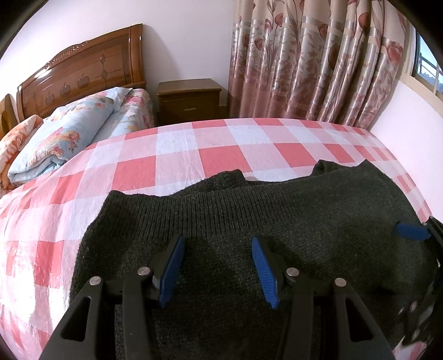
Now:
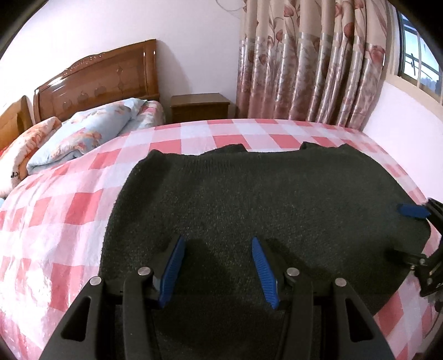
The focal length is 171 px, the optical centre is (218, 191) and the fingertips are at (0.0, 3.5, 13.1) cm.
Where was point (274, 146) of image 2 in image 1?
[282, 164]
